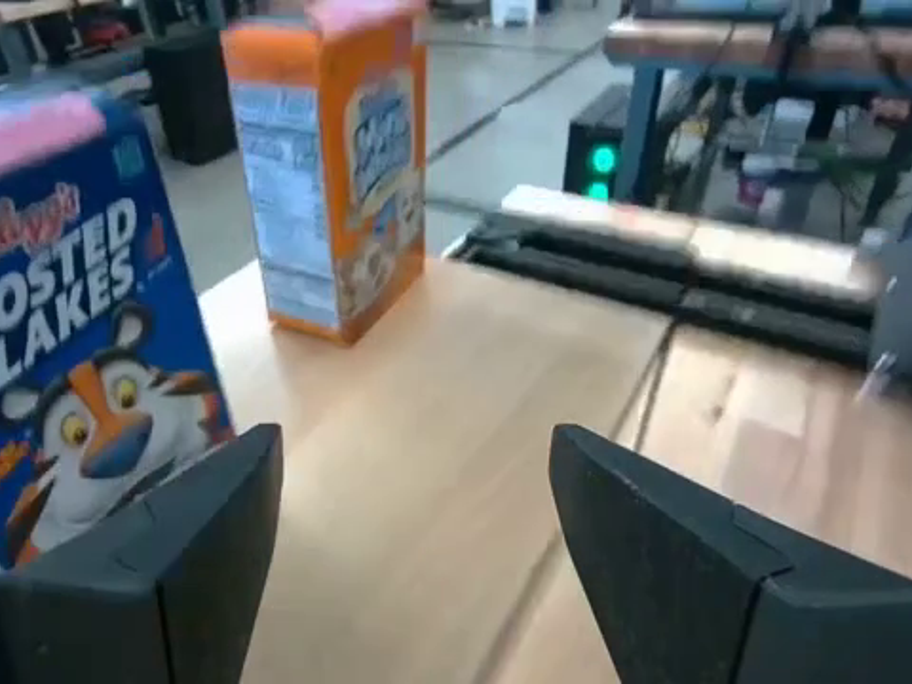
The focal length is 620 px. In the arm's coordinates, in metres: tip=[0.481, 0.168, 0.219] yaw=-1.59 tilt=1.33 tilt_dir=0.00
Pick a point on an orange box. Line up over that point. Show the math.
Orange box: pixel (325, 171)
Where the gripper would land: (434, 676)
Offset right in the image ≈ -0.024 m
Offset up in the image ≈ 0.128 m
Image right, in the arm's axes = (cos(yaw), sin(yaw)) = (cos(-1.59), sin(-1.59)) = (-0.019, -1.000)
Image up, in the arm's axes = (-sin(yaw), cos(yaw)) = (1.000, -0.019)
Move = offset right × image right + offset up × image up = -0.024 × (-0.019, -1.000) + 0.128 × (1.000, -0.019) = (0.128, 0.022) m
Goal = tip + move = (0.481, 0.168) + (0.128, 0.022) = (0.609, 0.190) m
Length of the move = √(0.128² + 0.022²) = 0.130 m
Lined up to begin with (within 0.02 m)? 0.130 ≥ 0.02, so no
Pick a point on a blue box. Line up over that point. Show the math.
Blue box: pixel (42, 380)
Where the gripper would land: (434, 676)
Offset right in the image ≈ -0.081 m
Offset up in the image ≈ 0.025 m
Image right, in the arm's axes = (cos(yaw), sin(yaw)) = (cos(-1.59), sin(-1.59)) = (-0.019, -1.000)
Image up, in the arm's axes = (-sin(yaw), cos(yaw)) = (1.000, -0.019)
Move = offset right × image right + offset up × image up = -0.081 × (-0.019, -1.000) + 0.025 × (1.000, -0.019) = (0.027, 0.081) m
Goal = tip + move = (0.481, 0.168) + (0.027, 0.081) = (0.508, 0.249) m
Length of the move = √(0.027² + 0.081²) = 0.085 m
Lined up to begin with (within 0.02 m)? 0.085 ≥ 0.02, so no
